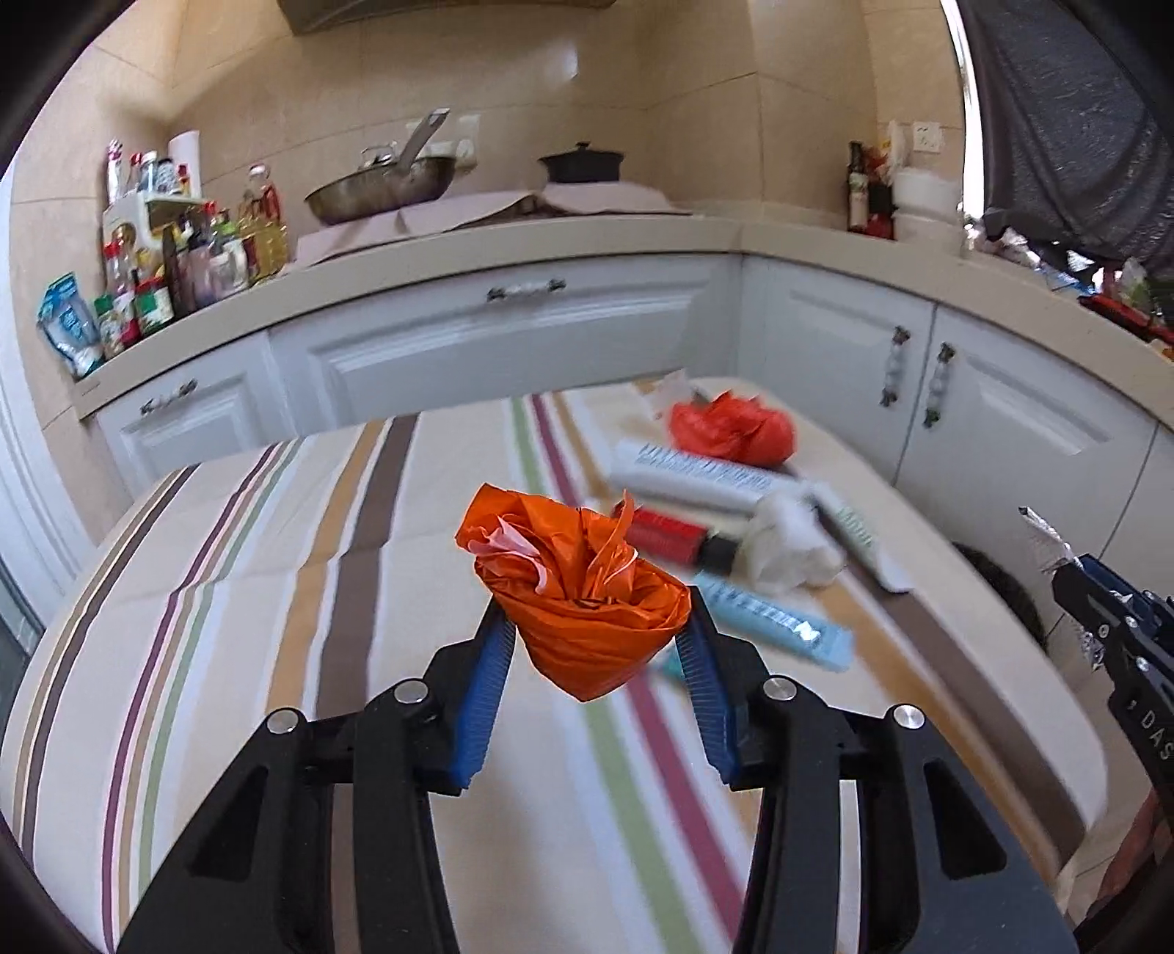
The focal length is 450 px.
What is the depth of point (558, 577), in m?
0.102
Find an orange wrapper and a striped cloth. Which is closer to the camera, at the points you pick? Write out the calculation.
Orange wrapper: pixel (593, 610), depth: about 9.7 cm
Striped cloth: pixel (303, 574), depth: about 24.0 cm
Depths: 9.7 < 24.0
Closer to the camera: orange wrapper
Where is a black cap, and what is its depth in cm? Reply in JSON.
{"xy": [715, 558], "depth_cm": 22.3}
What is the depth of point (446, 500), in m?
0.303
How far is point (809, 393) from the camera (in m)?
0.691
